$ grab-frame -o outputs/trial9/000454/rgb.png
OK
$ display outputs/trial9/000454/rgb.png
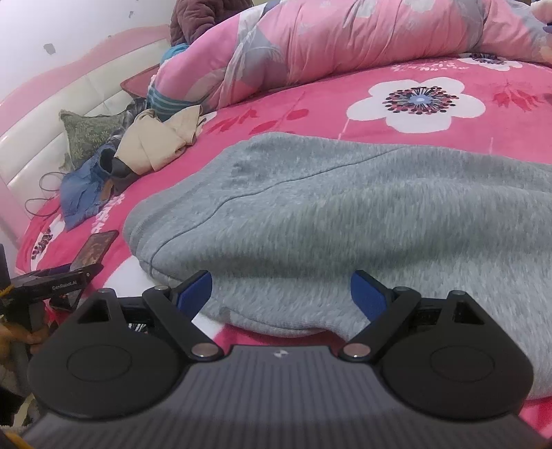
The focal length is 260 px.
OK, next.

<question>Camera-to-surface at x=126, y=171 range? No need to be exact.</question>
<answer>Looks like 49 cm.</answer>
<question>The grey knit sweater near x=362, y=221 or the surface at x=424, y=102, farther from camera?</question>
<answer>The farther one is the surface at x=424, y=102.</answer>
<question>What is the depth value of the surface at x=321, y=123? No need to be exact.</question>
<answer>About 37 cm from the camera.</answer>
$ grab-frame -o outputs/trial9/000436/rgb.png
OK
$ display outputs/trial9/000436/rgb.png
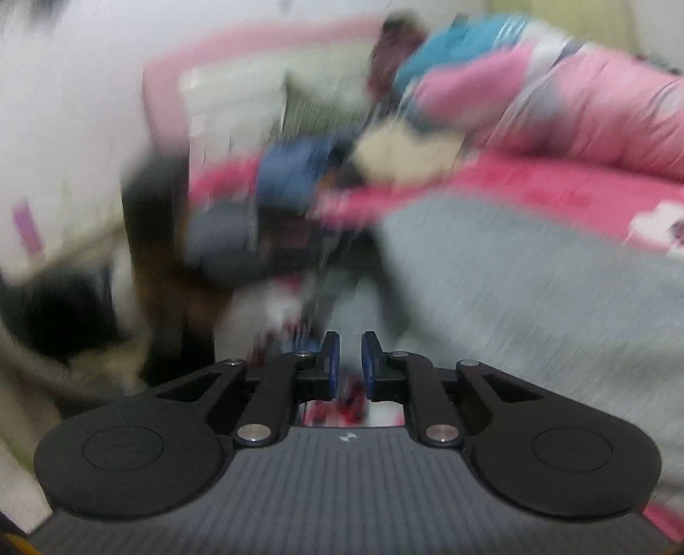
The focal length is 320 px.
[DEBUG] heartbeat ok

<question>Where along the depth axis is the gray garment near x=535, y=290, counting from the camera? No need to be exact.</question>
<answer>Around 22 cm.</answer>
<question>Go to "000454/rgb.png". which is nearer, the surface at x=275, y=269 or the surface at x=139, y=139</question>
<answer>The surface at x=275, y=269 is the nearer one.</answer>
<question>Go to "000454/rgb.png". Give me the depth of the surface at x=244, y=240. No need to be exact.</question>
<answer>About 18 cm.</answer>
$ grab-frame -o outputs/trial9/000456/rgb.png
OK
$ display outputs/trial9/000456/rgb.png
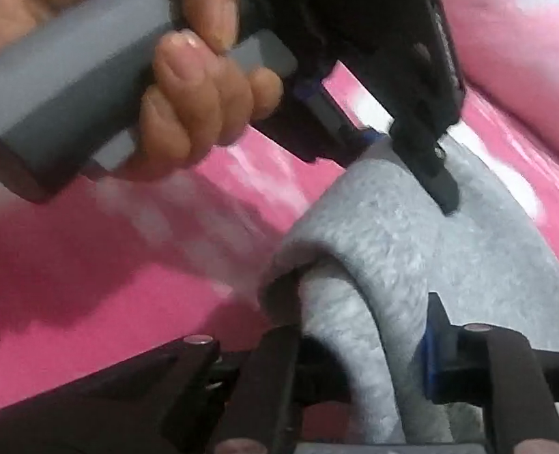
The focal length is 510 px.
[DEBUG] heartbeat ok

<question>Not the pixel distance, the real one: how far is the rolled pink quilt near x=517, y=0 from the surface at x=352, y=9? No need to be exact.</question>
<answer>~53 cm</answer>
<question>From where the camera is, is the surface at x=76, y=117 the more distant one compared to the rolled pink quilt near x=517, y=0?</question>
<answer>no</answer>
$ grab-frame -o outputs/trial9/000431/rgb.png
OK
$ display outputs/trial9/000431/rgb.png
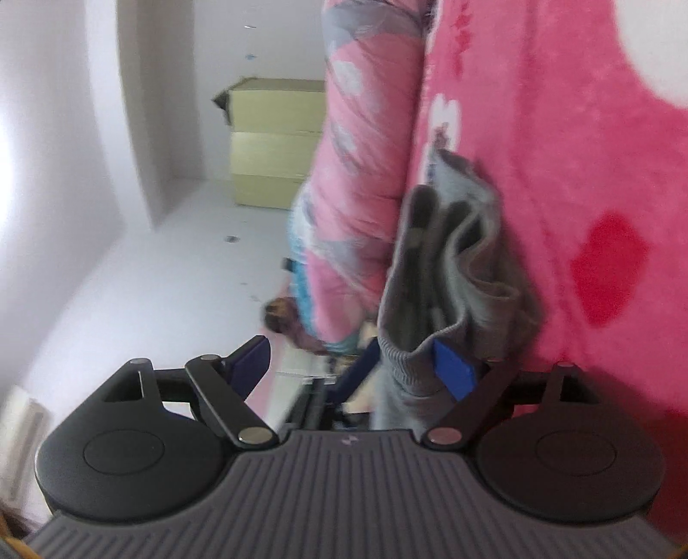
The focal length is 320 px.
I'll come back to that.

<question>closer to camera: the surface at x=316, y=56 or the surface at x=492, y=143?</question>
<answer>That's the surface at x=492, y=143.</answer>
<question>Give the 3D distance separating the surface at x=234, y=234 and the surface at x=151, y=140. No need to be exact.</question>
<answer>~125 cm</answer>
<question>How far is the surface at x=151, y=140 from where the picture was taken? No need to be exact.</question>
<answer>Approximately 235 cm.</answer>
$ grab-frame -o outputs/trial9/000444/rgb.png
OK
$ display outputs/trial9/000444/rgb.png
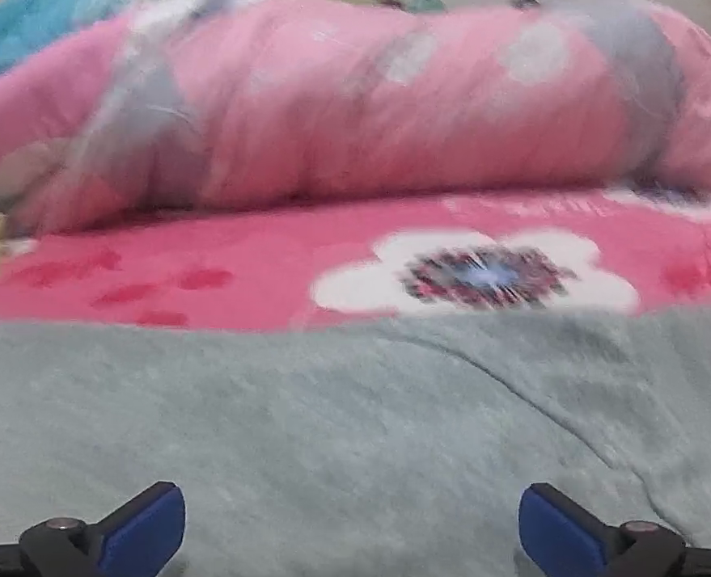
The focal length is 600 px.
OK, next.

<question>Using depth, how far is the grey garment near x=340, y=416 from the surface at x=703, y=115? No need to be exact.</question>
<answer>Straight line: 73 cm.</answer>
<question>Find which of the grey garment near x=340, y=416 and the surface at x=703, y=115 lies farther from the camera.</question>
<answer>I think the surface at x=703, y=115.</answer>
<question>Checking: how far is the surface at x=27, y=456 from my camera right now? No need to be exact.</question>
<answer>Roughly 22 cm from the viewpoint.</answer>
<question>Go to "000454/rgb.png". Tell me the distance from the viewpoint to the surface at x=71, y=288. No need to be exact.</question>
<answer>Roughly 24 cm.</answer>
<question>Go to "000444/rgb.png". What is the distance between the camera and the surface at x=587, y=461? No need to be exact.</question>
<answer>Somewhere near 18 cm.</answer>
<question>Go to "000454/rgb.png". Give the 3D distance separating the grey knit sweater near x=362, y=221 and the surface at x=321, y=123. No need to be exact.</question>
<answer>26 cm</answer>
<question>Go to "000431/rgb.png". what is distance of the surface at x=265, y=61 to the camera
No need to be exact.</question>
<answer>215 cm or so.</answer>
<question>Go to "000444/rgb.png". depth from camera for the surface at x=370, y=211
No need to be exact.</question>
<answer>Maybe 65 cm.</answer>
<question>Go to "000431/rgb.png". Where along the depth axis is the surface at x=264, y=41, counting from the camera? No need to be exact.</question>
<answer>Its depth is about 202 cm.</answer>
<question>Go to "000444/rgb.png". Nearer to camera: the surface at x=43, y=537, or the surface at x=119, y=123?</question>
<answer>The surface at x=43, y=537 is closer.</answer>
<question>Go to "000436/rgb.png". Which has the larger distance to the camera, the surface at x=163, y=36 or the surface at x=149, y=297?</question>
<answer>Probably the surface at x=163, y=36.</answer>
